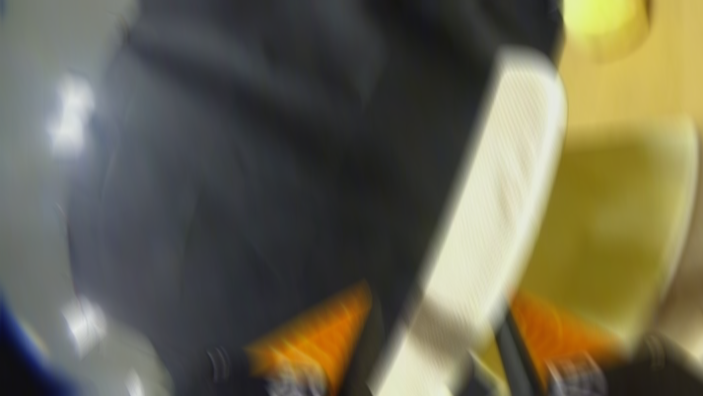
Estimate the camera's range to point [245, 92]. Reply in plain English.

Close to 82 cm.

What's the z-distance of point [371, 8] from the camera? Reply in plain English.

Point [371, 8] sits about 80 cm away.

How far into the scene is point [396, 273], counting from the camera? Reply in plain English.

Point [396, 273] sits about 95 cm away.

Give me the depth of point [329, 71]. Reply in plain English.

84 cm.

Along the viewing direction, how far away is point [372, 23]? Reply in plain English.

81 cm, roughly.

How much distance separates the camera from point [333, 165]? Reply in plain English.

88 cm, roughly.

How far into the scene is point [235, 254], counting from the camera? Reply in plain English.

I'd say 89 cm.

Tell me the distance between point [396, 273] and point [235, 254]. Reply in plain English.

Looks like 48 cm.

